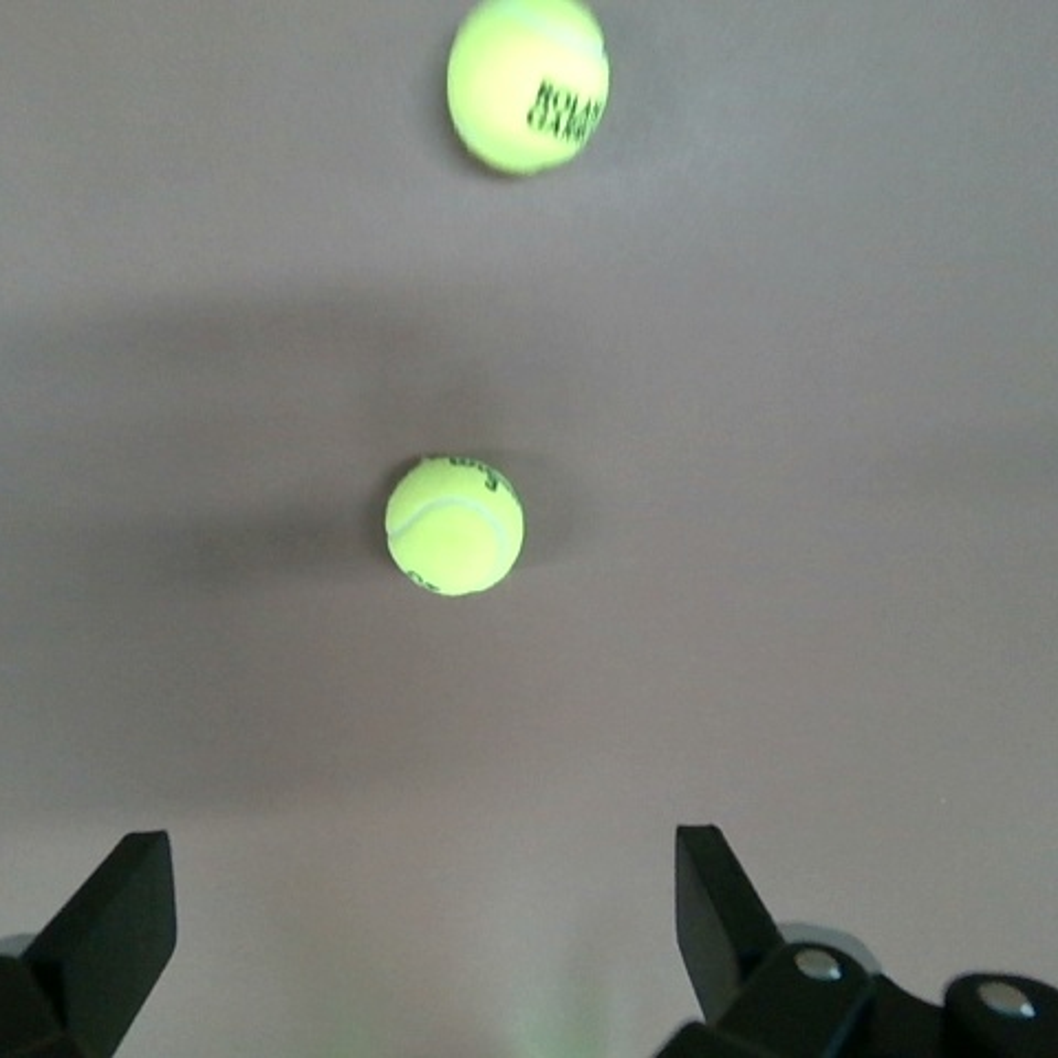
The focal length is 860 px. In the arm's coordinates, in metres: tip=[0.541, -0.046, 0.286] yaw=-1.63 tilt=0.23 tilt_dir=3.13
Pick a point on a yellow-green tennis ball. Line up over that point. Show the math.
Yellow-green tennis ball: at (527, 67)
Spot straight below the gripper: (445, 474)
Gap right in the image ≈ 0.036 m
Gap up in the image ≈ 0.168 m
Image right, in the arm's axes = (cos(yaw), sin(yaw)) = (cos(-1.63), sin(-1.63)) = (-0.059, -0.998)
Image up, in the arm's axes = (-sin(yaw), cos(yaw)) = (0.998, -0.059)
Move = gap right * image right + gap up * image up = 0.036 * (-0.059, -0.998) + 0.168 * (0.998, -0.059) = (0.166, -0.046) m
Target = tip + move = (0.541, -0.046) + (0.166, -0.046) = (0.707, -0.092) m
Length of the move = sqrt(0.166^2 + (-0.046)^2) = 0.172 m
Lined up before the move (within 0.02 m)? 0.172 >= 0.02, so no
